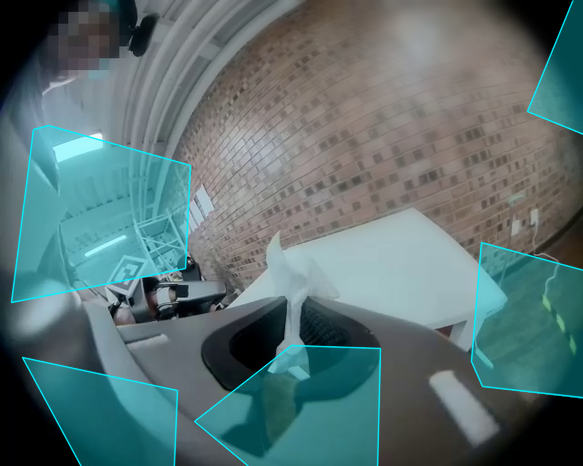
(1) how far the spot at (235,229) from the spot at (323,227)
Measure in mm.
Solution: about 785 millimeters
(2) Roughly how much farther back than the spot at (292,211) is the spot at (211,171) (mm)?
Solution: about 204 millimeters
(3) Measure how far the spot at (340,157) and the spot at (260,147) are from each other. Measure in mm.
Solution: about 499 millimeters
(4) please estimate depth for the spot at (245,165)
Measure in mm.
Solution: about 870 millimeters
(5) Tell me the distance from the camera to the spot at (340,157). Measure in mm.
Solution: about 609 millimeters
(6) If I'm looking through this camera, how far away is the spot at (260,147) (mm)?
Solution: about 776 millimeters
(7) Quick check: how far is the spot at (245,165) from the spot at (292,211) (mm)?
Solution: about 473 millimeters
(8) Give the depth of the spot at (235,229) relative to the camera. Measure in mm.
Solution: about 1158 millimeters
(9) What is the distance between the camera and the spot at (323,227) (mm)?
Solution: about 787 millimeters
